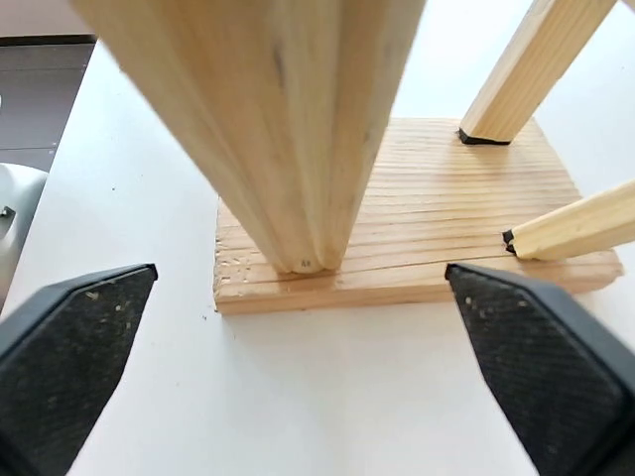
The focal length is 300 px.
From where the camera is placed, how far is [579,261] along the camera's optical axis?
169mm

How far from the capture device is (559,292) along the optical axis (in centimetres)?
6.5

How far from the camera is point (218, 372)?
14.5cm

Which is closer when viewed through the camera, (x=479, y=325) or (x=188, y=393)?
(x=479, y=325)

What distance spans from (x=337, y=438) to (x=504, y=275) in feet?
0.337

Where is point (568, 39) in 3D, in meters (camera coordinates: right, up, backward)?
(0.136, 0.114, -0.157)

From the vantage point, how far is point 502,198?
0.189 meters

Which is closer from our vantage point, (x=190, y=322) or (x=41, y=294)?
(x=41, y=294)

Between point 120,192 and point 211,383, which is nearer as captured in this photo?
point 211,383

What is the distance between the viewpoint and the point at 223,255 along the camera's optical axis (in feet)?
0.505

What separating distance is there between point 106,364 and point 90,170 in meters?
0.181

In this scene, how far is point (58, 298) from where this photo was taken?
0.064 meters

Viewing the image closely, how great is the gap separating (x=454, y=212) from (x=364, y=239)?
0.201 feet

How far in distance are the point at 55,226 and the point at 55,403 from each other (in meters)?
0.168

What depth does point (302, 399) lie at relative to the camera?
0.462 ft

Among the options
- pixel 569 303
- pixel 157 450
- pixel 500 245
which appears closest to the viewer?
pixel 569 303

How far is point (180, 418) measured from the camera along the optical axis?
0.445 ft

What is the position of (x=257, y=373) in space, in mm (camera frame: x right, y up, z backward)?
(-26, -58, -145)

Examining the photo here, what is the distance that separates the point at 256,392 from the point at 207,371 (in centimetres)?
2.6

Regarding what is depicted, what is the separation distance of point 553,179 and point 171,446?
0.267 metres

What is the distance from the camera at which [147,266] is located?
0.311 ft

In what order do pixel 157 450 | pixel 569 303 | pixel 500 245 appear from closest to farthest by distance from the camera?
pixel 569 303 → pixel 157 450 → pixel 500 245

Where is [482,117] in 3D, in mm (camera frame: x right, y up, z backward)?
(110, 88, -195)
